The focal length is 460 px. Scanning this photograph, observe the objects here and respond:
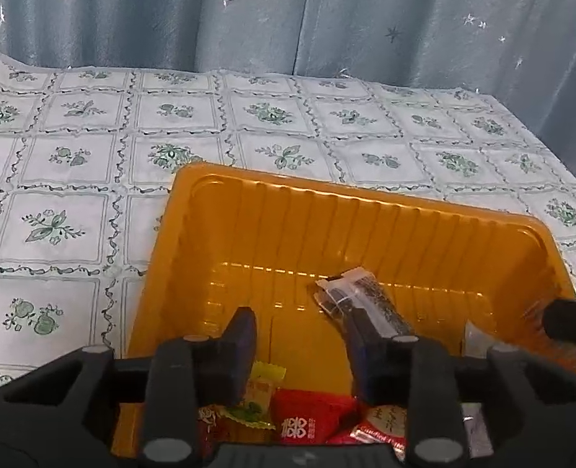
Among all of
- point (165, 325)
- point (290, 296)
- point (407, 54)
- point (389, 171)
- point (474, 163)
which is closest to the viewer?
point (165, 325)

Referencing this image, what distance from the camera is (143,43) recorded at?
0.572 m

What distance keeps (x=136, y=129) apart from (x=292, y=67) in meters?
0.251

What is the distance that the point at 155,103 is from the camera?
0.473 meters

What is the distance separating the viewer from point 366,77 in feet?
2.166

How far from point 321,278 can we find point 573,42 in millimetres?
743

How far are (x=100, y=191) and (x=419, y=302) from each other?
26.6 cm

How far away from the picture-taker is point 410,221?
30.8 cm

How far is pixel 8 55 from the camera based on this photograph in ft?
1.591

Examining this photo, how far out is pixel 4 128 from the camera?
391 mm

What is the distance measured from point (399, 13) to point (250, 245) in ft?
1.567

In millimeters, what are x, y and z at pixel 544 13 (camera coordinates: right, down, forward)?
(454, -386, 662)

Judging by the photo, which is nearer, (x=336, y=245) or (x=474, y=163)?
(x=336, y=245)

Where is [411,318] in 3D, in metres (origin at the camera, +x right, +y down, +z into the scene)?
(0.088, 0.061, 0.320)

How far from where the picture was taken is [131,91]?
1.590 feet

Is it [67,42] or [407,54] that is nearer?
[67,42]

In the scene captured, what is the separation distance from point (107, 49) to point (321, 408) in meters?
0.536

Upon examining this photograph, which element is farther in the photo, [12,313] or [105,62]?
[105,62]

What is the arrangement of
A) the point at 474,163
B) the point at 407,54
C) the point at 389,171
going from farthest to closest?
the point at 407,54, the point at 474,163, the point at 389,171

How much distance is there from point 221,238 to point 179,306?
78 mm

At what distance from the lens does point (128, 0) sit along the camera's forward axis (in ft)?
1.730

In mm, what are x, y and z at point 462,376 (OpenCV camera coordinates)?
(37, 31, 90)

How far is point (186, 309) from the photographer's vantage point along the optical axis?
10.13 inches
